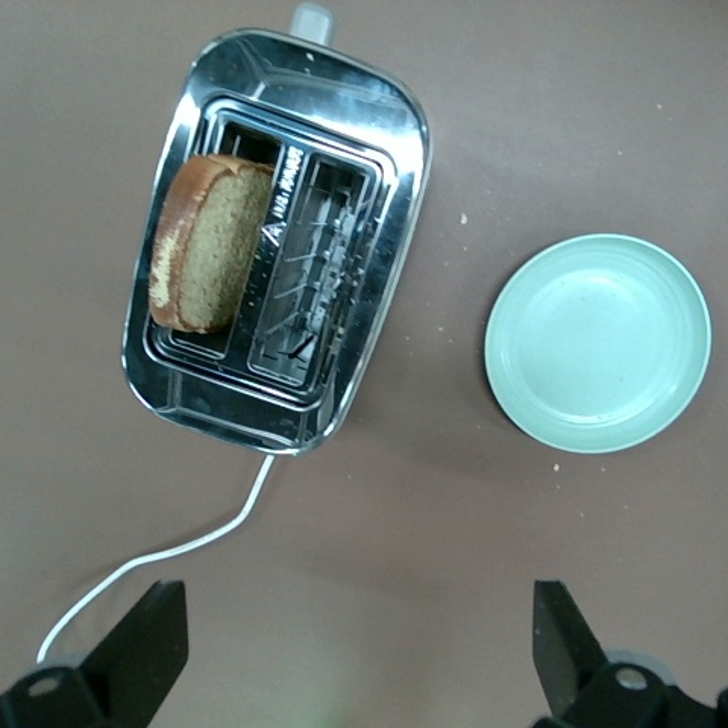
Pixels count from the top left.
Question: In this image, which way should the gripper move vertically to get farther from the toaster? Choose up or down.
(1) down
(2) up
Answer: 1

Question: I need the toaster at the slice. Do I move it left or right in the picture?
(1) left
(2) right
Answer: 1

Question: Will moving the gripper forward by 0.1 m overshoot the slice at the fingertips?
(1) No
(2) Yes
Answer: 1

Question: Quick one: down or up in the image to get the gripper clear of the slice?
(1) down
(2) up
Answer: 1

